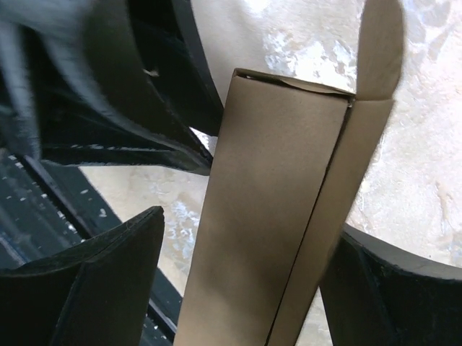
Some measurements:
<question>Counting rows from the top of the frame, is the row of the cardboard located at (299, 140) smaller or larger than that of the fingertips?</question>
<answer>Smaller</answer>
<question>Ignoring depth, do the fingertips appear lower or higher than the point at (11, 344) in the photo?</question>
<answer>Higher</answer>
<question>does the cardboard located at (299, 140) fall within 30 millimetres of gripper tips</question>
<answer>No</answer>
